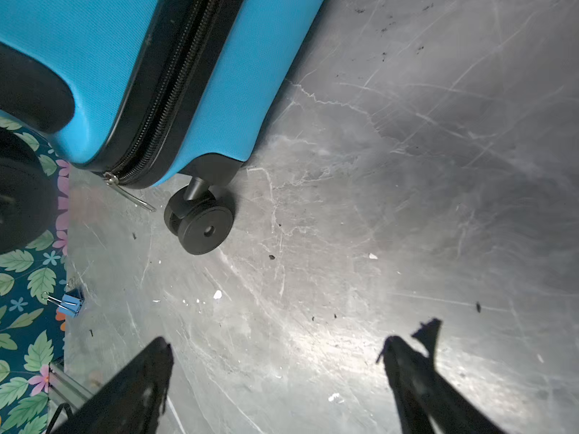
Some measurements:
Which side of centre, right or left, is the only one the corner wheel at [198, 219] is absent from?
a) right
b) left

a

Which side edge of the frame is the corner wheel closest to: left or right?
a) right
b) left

b

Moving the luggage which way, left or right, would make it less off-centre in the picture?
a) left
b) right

b

